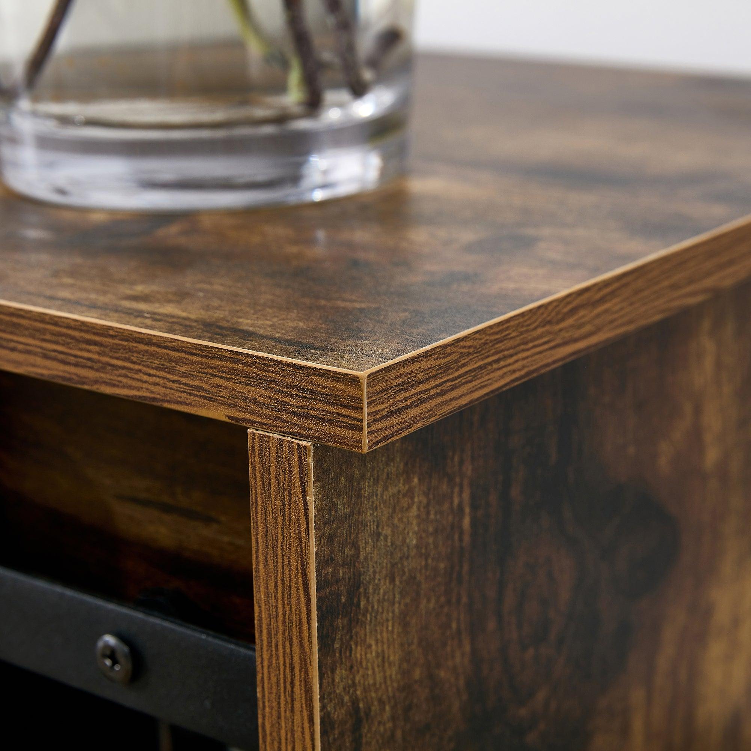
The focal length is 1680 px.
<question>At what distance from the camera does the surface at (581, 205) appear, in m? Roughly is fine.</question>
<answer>0.37 m.</answer>
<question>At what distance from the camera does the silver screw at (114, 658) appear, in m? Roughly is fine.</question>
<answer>0.33 m.</answer>
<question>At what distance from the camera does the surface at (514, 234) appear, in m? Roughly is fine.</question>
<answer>0.34 m.</answer>
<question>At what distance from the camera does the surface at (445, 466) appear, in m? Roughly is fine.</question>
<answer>0.31 m.</answer>
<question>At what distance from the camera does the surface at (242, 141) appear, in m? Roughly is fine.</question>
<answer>0.36 m.</answer>
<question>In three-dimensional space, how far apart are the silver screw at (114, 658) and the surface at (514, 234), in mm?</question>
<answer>117 mm.</answer>
